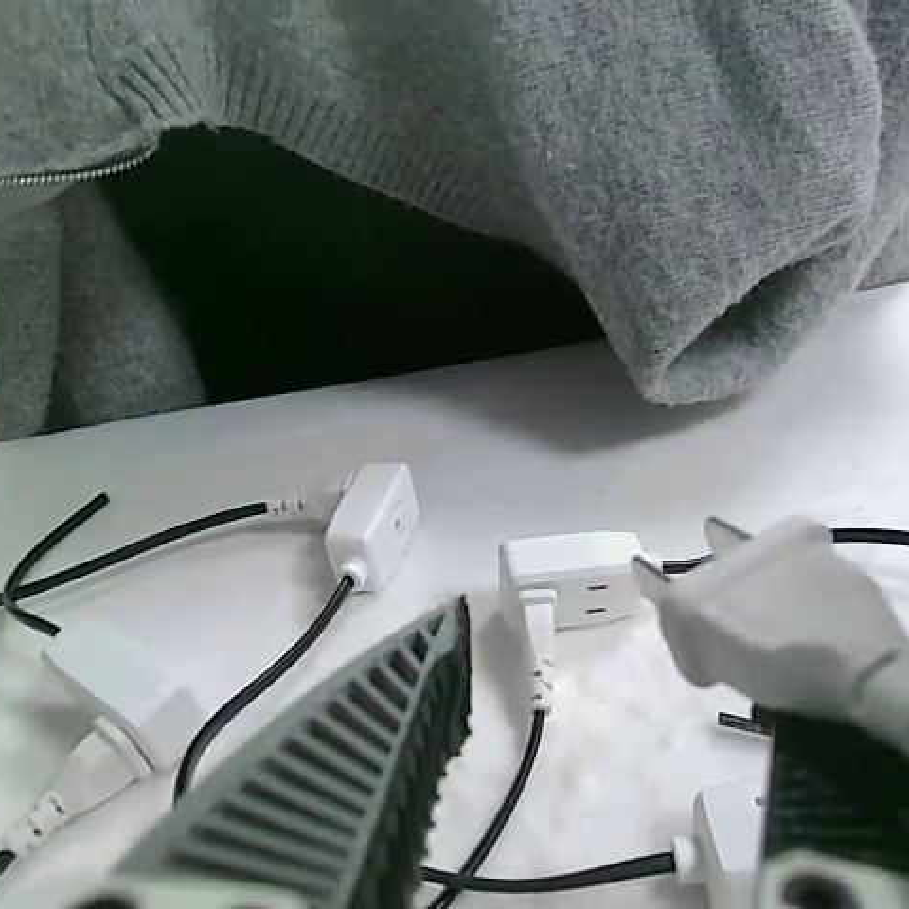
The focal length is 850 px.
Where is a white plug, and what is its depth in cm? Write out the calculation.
Position in the image: (374, 525)
Opposite edges: (350, 574), (402, 464)
Apparent size = √((402 − 350)² + (574 − 464)²) = 122 px
Real size ≈ 4.2 cm
Depth = focal length × real size / apparent size = 850 × 4.2 / 122 = 29.3 cm
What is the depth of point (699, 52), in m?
0.286
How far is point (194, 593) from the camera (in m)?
0.278
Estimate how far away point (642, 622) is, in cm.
26.3
